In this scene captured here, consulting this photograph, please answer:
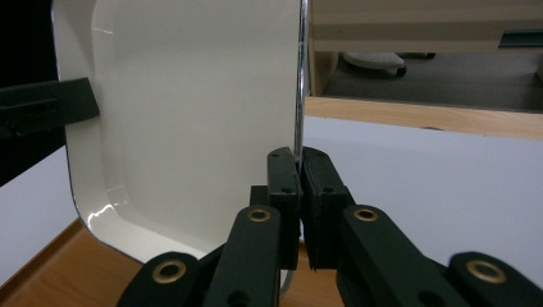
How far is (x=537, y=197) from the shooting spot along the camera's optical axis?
262 millimetres

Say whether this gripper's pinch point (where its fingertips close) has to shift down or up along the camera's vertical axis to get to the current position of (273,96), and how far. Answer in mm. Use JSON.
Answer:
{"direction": "up", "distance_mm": 34}

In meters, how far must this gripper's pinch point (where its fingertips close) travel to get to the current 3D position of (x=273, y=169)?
0.023

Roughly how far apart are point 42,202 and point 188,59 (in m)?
0.345

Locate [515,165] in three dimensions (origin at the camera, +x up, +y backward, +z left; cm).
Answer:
(-1.2, -29.5, -26.2)

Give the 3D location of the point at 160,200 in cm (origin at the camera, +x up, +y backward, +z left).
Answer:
(-3.0, -18.1, 7.2)

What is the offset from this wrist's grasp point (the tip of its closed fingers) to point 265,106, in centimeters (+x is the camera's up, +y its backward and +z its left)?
(3.0, -1.4, 1.1)

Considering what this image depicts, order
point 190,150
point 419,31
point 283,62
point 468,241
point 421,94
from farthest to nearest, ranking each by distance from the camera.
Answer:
1. point 421,94
2. point 419,31
3. point 468,241
4. point 190,150
5. point 283,62

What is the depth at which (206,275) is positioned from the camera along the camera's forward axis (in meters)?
0.059

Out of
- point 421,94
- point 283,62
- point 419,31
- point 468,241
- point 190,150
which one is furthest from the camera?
point 421,94

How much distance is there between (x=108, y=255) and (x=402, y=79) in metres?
1.797

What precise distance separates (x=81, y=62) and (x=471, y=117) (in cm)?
46.9

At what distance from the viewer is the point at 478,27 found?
1072 millimetres

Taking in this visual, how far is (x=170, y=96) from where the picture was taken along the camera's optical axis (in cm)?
16.2

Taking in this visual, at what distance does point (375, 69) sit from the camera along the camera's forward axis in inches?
72.21

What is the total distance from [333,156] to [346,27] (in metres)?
1.126

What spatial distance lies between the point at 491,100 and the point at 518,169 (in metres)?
1.445

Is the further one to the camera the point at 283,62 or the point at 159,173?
the point at 159,173

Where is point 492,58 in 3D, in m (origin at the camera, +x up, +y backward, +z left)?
(0.609, -1.743, -1.406)

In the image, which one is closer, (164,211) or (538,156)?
(164,211)

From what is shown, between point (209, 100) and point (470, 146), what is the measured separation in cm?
32.4

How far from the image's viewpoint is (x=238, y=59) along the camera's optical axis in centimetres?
13.0

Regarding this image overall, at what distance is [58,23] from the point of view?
6.35 inches

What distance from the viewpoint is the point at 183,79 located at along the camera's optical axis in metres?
0.155

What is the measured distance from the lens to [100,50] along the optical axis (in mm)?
175

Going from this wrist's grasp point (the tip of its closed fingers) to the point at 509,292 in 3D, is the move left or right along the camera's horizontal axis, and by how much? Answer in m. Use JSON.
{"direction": "right", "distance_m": 0.031}

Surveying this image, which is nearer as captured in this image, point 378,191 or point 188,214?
point 188,214
